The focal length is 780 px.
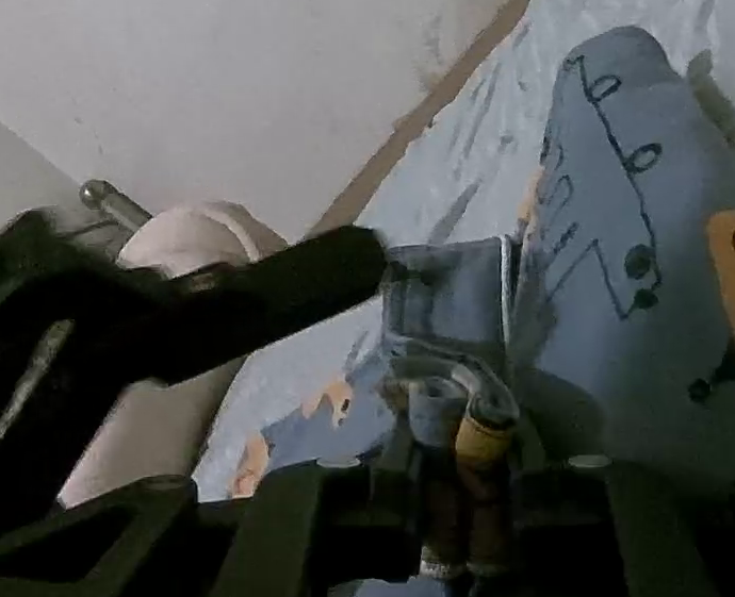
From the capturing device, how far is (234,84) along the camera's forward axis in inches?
72.80

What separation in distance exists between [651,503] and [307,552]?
1.54 inches

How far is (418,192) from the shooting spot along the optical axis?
2.074ft

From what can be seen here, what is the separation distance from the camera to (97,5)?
5.975 feet

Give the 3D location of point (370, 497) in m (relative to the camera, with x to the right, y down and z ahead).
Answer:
(0.000, 0.026, 0.100)

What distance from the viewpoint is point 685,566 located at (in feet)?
0.233

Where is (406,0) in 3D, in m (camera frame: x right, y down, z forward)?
(0.073, -0.629, 1.598)

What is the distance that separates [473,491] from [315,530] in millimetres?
36

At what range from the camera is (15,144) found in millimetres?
2098

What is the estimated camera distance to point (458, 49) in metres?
1.634

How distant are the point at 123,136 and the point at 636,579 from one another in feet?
7.050

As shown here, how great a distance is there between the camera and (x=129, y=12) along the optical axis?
181.0cm

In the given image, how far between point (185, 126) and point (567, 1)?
5.147 ft

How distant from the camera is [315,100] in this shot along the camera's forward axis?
1.814 meters

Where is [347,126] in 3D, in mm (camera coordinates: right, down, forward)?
(-50, -402, 1832)

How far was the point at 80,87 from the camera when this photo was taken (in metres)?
1.995
